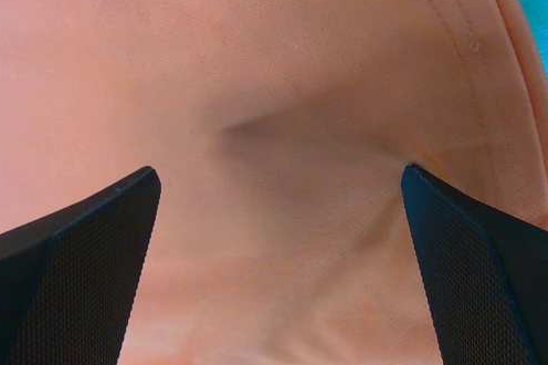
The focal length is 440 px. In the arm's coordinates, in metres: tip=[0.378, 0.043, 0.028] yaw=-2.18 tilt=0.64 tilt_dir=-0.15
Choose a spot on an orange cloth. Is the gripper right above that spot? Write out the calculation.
Orange cloth: at (276, 28)
Spot straight below the gripper: (291, 160)
Offset right in the picture ≈ -0.002 m
Offset up in the picture ≈ 0.049 m
Picture right, in the arm's axes = (cos(yaw), sin(yaw)) = (cos(-2.18), sin(-2.18)) = (-0.572, -0.820)
Picture up, in the arm's axes = (-sin(yaw), cos(yaw)) = (0.820, -0.572)
Move = offset right × picture right + offset up × picture up = -0.002 × (-0.572, -0.820) + 0.049 × (0.820, -0.572) = (0.041, -0.026) m
New position = tip + move = (0.378, 0.043) + (0.041, -0.026) = (0.419, 0.017) m
Length of the move = √(0.041² + (-0.026)²) = 0.049 m
Lined up (within 0.02 m)? 0.049 ≥ 0.02, so no
